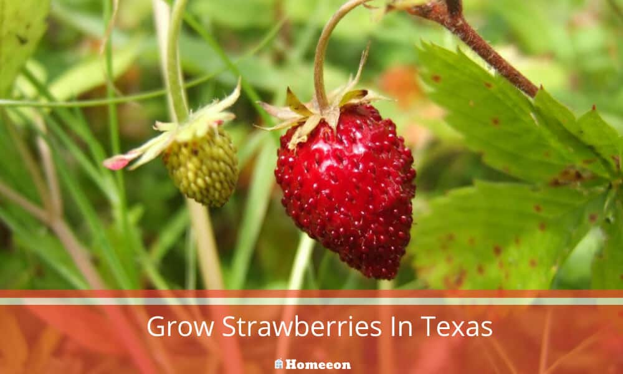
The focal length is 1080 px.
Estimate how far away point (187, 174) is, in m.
0.105
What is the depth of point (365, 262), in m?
0.110
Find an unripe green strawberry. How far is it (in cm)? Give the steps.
Pixel: (194, 153)
Opposite edges: (104, 163), (235, 149)
Span in pixels = sqrt((235 - 104)^2 + (163 - 149)^2) = 132 px
Actual span ≈ 1.3 cm
Depth = focal length * actual span / span in pixels = 1080 * 1.3 / 132 = 10.6 cm
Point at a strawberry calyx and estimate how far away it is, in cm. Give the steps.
Pixel: (178, 132)
Opposite edges: (108, 168), (239, 96)
Span in pixels = sqrt((239 - 108)^2 + (168 - 96)^2) = 149 px
Actual span ≈ 1.5 cm
Depth = focal length * actual span / span in pixels = 1080 * 1.5 / 149 = 10.9 cm
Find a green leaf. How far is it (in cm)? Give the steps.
Pixel: (501, 234)
Opposite edges: (412, 253), (602, 210)
Span in pixels = sqrt((602 - 412)^2 + (253 - 210)^2) = 195 px
Actual span ≈ 2.4 cm
Depth = focal length * actual span / span in pixels = 1080 * 2.4 / 195 = 13.3 cm
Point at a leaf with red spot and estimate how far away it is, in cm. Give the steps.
Pixel: (511, 122)
Opposite edges: (419, 57), (606, 180)
Span in pixels = sqrt((606 - 419)^2 + (180 - 57)^2) = 224 px
Actual span ≈ 2.5 cm
Depth = focal length * actual span / span in pixels = 1080 * 2.5 / 224 = 12.1 cm
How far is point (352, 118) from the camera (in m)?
0.108
